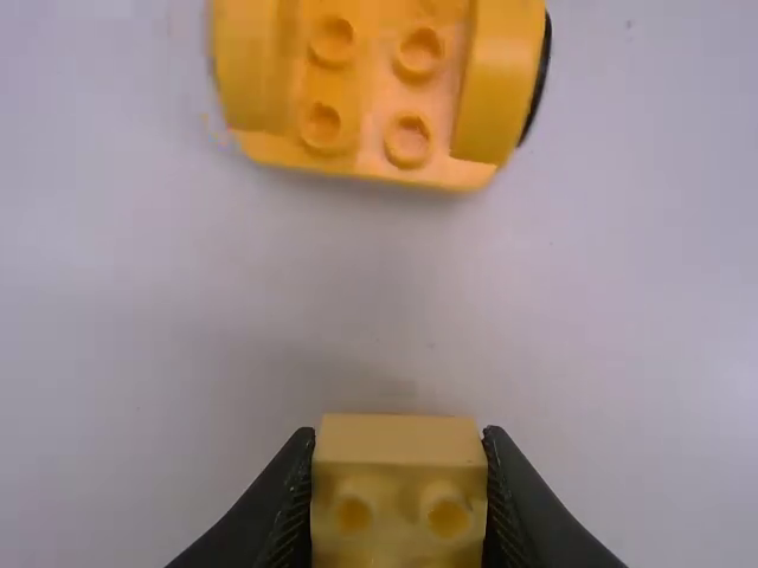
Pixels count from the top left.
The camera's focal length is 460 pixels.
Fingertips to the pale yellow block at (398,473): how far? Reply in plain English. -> Approximately 1.0 cm.
